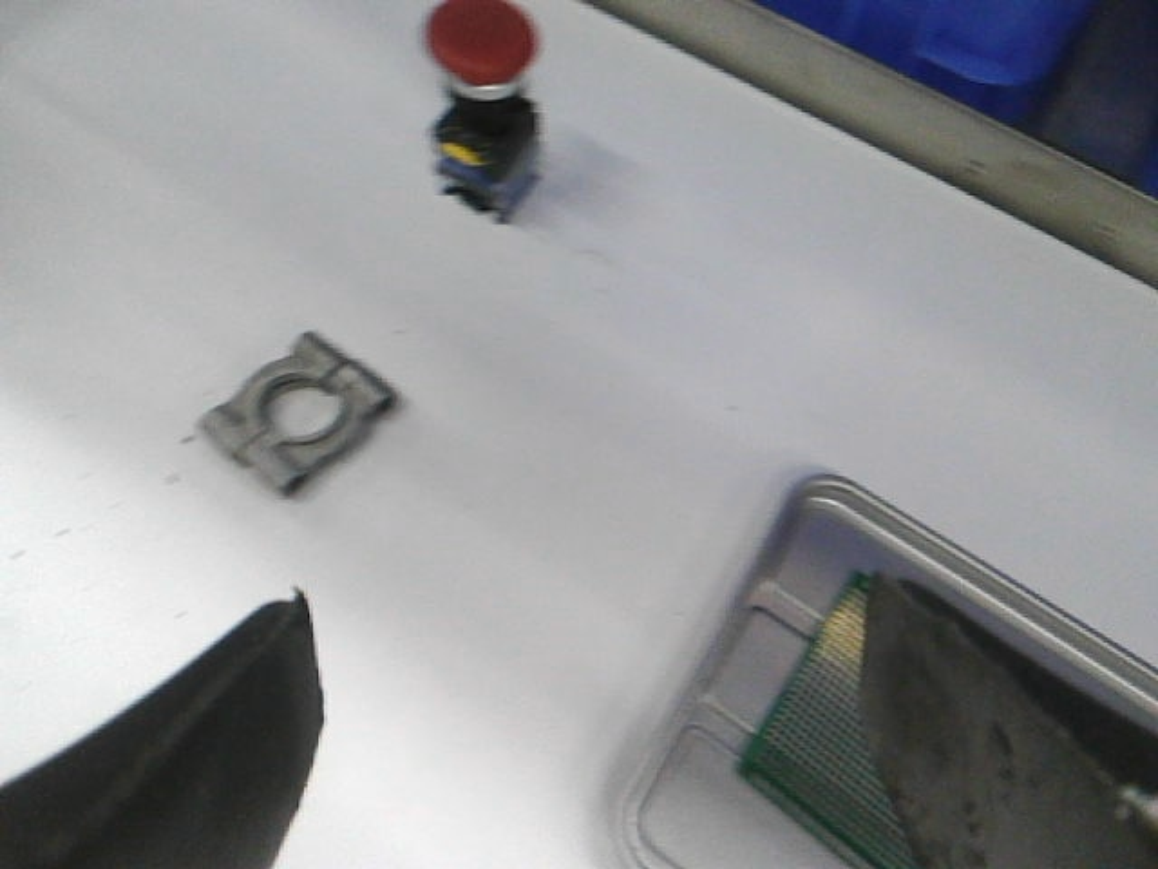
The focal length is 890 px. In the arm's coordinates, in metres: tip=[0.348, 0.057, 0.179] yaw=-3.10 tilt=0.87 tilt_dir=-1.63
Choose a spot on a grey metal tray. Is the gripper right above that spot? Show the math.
Grey metal tray: pixel (693, 815)
Spot straight below the gripper: (528, 799)
Offset right in the image ≈ 0.049 m
Offset up in the image ≈ -0.004 m
Image right, in the arm's axes = (cos(yaw), sin(yaw)) = (cos(-3.10), sin(-3.10)) = (-0.999, -0.042)
Image up, in the arm's axes = (-sin(yaw), cos(yaw)) = (0.042, -0.999)
Move = offset right × image right + offset up × image up = 0.049 × (-0.999, -0.042) + (-0.004) × (0.042, -0.999) = (-0.049, 0.002) m
New position = tip + move = (0.348, 0.057) + (-0.049, 0.002) = (0.299, 0.059) m
Distance to move = √((-0.049)² + 0.002²) = 0.049 m
Lined up (within 0.02 m)? 0.049 ≥ 0.02, so no
